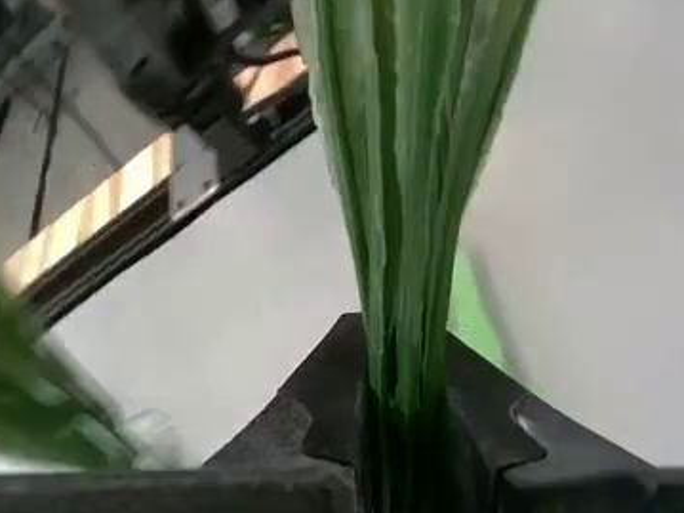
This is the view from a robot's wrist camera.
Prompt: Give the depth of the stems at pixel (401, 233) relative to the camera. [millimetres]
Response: 75 mm

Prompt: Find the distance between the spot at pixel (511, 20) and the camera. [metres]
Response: 0.070 m

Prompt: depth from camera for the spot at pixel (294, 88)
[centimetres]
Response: 50.1 cm

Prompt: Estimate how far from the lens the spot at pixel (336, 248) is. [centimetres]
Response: 41.3 cm

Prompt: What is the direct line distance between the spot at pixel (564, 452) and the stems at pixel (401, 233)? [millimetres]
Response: 30 mm

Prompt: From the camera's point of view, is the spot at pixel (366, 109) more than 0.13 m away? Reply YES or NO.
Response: NO

